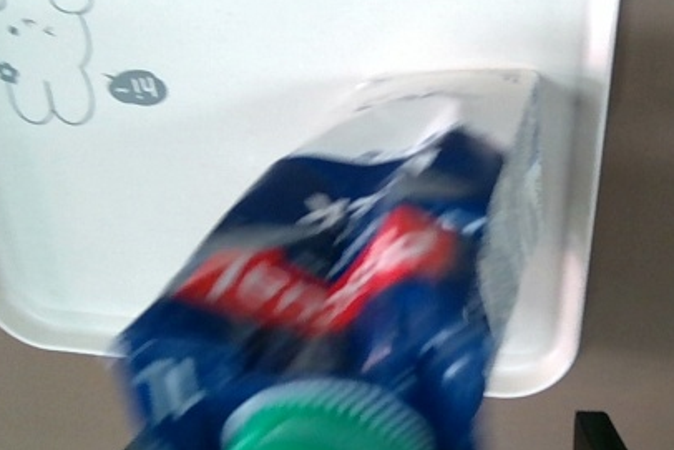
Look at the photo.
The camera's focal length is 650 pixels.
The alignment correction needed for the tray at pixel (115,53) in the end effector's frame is 12.9 cm to the left and 10.7 cm up.
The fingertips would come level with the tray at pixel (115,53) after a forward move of 13.3 cm.
